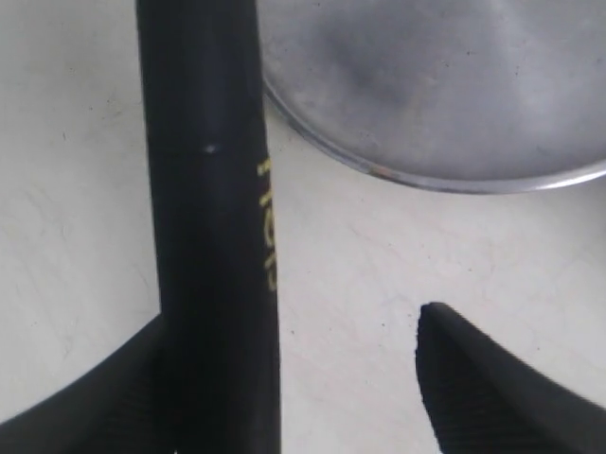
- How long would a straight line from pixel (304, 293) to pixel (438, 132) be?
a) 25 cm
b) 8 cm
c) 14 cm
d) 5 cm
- b
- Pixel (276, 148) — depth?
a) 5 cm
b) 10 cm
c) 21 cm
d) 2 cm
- c
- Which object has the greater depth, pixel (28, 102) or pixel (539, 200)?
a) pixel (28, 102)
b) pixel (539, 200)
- a
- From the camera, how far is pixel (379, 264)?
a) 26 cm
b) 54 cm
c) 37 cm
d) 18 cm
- d
